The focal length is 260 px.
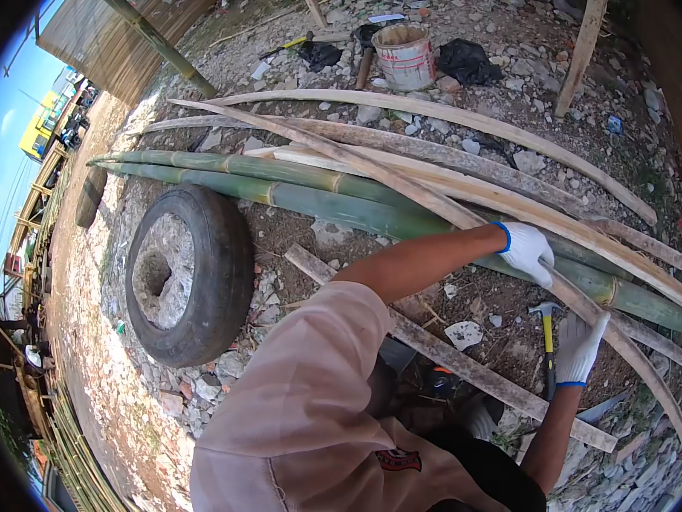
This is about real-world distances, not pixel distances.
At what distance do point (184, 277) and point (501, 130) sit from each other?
97.5cm

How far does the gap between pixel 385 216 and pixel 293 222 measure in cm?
30.5

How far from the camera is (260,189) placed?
69.6 centimetres

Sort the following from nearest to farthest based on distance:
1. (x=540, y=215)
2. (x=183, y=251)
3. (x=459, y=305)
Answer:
(x=540, y=215), (x=459, y=305), (x=183, y=251)

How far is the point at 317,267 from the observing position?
2.169ft

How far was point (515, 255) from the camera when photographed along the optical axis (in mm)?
356

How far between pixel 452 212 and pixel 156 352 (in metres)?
0.889

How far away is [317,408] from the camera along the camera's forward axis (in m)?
0.142

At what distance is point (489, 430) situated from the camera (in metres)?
0.440

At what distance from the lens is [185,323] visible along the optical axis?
606 millimetres

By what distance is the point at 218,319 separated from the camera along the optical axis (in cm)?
61.5

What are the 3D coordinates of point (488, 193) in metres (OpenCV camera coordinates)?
(0.309, -0.131, 0.478)

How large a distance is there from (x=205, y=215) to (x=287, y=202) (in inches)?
9.05

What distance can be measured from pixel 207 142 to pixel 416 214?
936 millimetres

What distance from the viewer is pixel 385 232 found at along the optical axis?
56.4 cm

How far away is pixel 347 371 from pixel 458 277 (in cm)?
47.7

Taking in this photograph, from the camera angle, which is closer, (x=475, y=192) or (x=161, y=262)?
(x=475, y=192)

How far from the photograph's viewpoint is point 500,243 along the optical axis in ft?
1.127

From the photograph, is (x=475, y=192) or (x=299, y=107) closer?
(x=475, y=192)

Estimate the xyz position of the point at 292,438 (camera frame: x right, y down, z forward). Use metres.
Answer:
(-0.029, 0.104, 0.122)

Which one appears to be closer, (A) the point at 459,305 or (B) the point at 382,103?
(A) the point at 459,305

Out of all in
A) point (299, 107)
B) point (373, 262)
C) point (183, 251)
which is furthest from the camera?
point (299, 107)

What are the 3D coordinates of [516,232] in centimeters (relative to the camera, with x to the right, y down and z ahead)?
(27.7, -3.7, 34.7)
